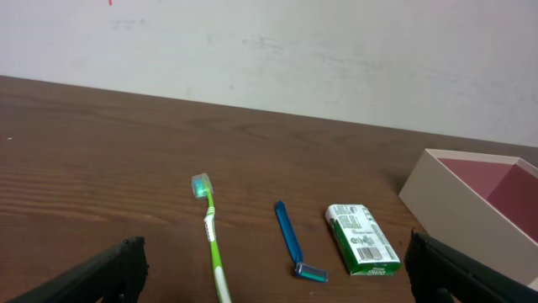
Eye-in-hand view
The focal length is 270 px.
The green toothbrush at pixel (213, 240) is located 20.9 cm from the end effector's fingertips.
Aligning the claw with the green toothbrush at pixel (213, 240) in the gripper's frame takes 6.0 cm to the left and 13.7 cm down.
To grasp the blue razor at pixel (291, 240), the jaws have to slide right.
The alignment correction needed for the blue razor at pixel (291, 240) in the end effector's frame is 2.3 cm to the right and 15.3 cm down.
